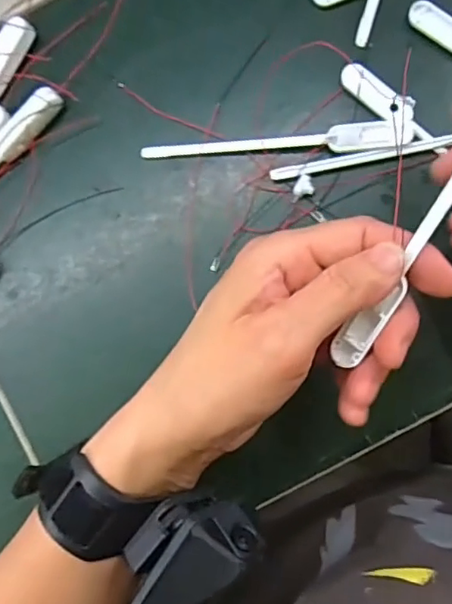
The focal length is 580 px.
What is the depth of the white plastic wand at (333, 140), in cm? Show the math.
Edges: (141, 158), (412, 128)
Actual size ~ 14.7 cm
Apparent size = sqrt((412 - 141)**2 + (158 - 128)**2) = 273 px
Depth = focal length * actual size / apparent size = 580 * 14.7 / 273 = 31.2 cm
